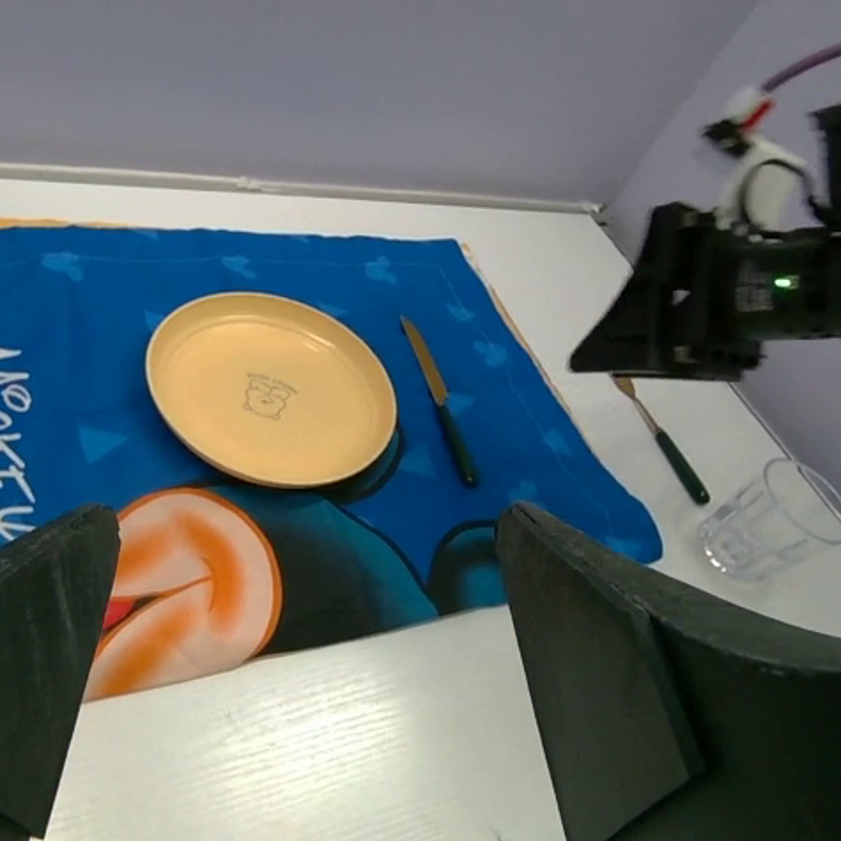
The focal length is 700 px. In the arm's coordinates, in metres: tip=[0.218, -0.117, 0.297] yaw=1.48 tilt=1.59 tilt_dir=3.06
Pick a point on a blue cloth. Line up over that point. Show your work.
Blue cloth: pixel (16, 416)
Going straight down, the gripper lands at: (157, 807)
Error right in the image ≈ -0.133 m
Error up in the image ≈ 0.230 m
Image right, in the arm's axes = (cos(yaw), sin(yaw)) = (cos(1.48), sin(1.48)) = (0.091, 0.996)
Image up, in the arm's axes = (-sin(yaw), cos(yaw)) = (-0.996, 0.091)
Move = error right × image right + error up × image up = -0.133 × (0.091, 0.996) + 0.230 × (-0.996, 0.091) = (-0.241, -0.112) m
Target = tip + move = (0.218, -0.117) + (-0.241, -0.112) = (-0.023, -0.229) m
Distance to move = √((-0.241)² + (-0.112)²) = 0.266 m
Lined up before the move (within 0.02 m)? 0.266 ≥ 0.02, so no
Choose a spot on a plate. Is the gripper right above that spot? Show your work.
Plate: pixel (268, 388)
Going straight down, the gripper lands at: (157, 807)
Error right in the image ≈ 0.038 m
Error up in the image ≈ 0.306 m
Image right, in the arm's axes = (cos(yaw), sin(yaw)) = (cos(1.48), sin(1.48)) = (0.091, 0.996)
Image up, in the arm's axes = (-sin(yaw), cos(yaw)) = (-0.996, 0.091)
Move = error right × image right + error up × image up = 0.038 × (0.091, 0.996) + 0.306 × (-0.996, 0.091) = (-0.301, 0.066) m
Target = tip + move = (0.218, -0.117) + (-0.301, 0.066) = (-0.083, -0.051) m
Distance to move = √((-0.301)² + 0.066²) = 0.308 m
Lined up (within 0.02 m)? 0.308 ≥ 0.02, so no
